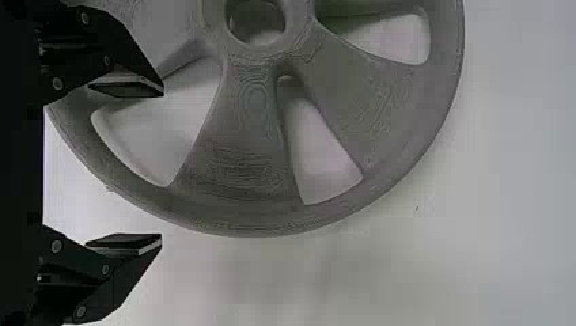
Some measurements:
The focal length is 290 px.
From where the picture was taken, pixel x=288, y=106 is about 0.230 metres away.
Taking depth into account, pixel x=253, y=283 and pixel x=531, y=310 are 0.224 metres apart.
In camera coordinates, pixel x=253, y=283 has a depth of 0.221 metres.
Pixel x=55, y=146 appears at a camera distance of 0.218 metres.
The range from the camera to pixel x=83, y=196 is 0.217 metres.
